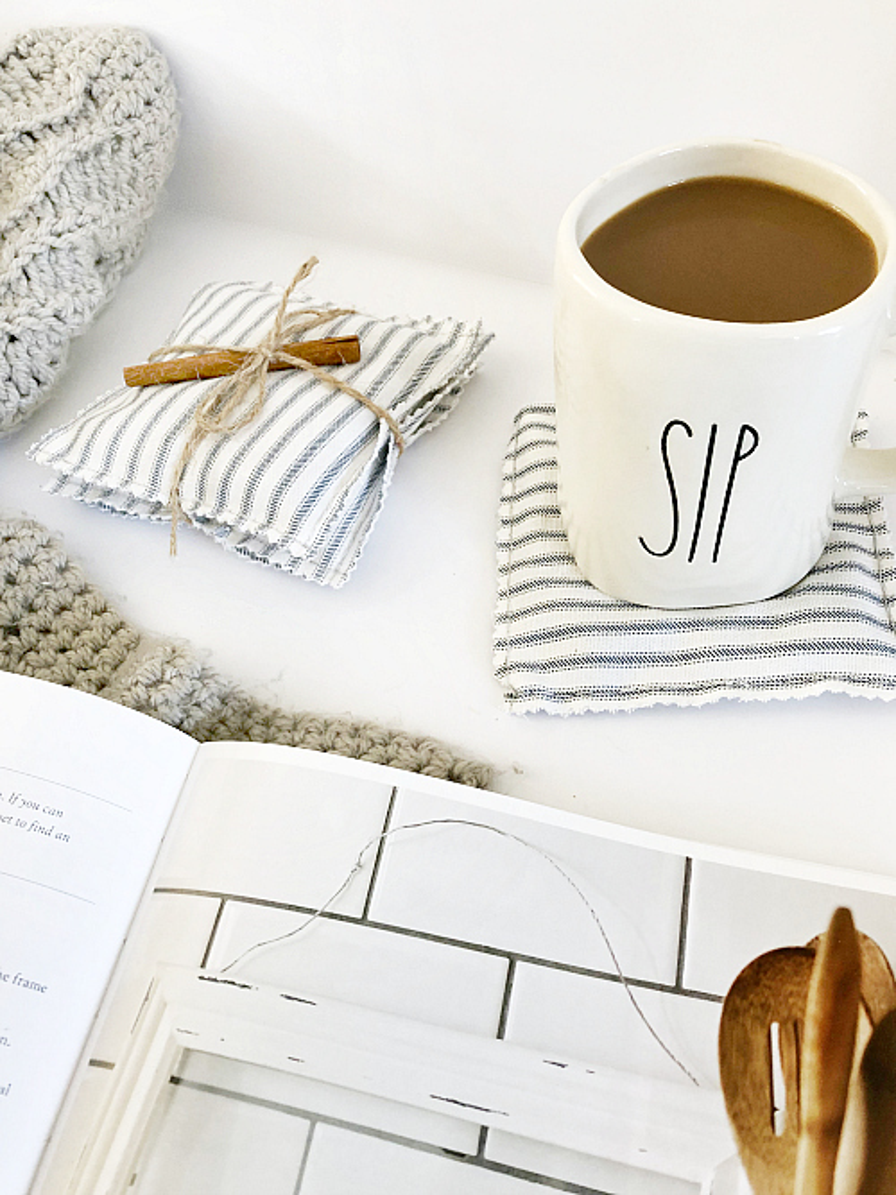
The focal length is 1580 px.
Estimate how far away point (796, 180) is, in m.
0.402
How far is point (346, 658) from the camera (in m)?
0.458
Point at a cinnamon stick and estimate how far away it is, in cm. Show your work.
Pixel: (235, 357)
Edge pixels: (124, 377), (359, 346)
Size in pixels = √((359 − 124)² + (377 − 346)²) = 237 px
Actual size ≈ 7.4 cm
Depth = focal length × actual size ÷ size in pixels = 1580 × 7.4 ÷ 237 = 49.3 cm
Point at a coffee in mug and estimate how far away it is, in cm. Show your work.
Pixel: (733, 251)
Edge pixels: (583, 244), (877, 262)
Size in pixels = √((877 − 583)² + (262 − 244)²) = 295 px
Actual size ≈ 7.3 cm
Depth = focal length × actual size ÷ size in pixels = 1580 × 7.3 ÷ 295 = 39.1 cm
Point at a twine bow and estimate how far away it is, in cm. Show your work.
Pixel: (249, 384)
Edge pixels: (171, 484), (350, 309)
Size in pixels = √((350 − 171)² + (484 − 309)²) = 250 px
Actual size ≈ 7.6 cm
Depth = focal length × actual size ÷ size in pixels = 1580 × 7.6 ÷ 250 = 48.0 cm
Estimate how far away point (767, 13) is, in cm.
45.7
